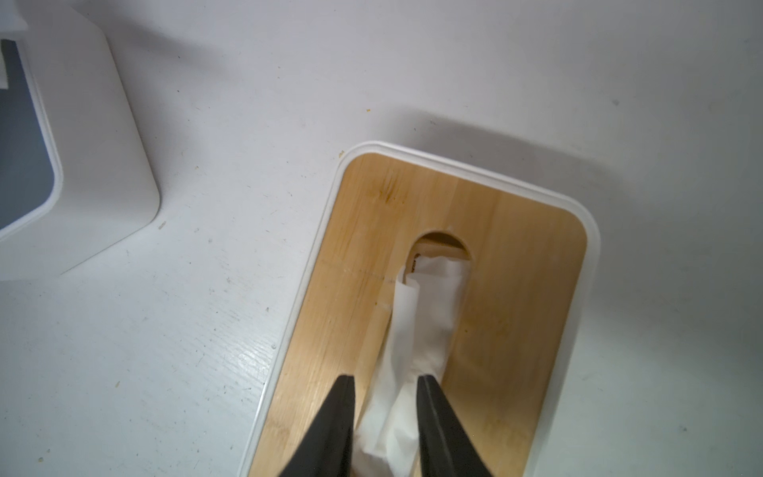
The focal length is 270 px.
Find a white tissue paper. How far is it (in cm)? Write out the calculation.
Position in the image: (396, 451)
Edge pixels: (381, 360), (441, 376)
Apparent span = √((441 − 381)² + (376 − 360)²) = 62 px
Actual span ≈ 2.7 cm
Distance from the camera = focal length × actual span ÷ apparent span = 270 × 2.7 ÷ 62 = 11.8 cm
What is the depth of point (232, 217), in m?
0.199
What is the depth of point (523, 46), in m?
0.184
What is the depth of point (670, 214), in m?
0.164
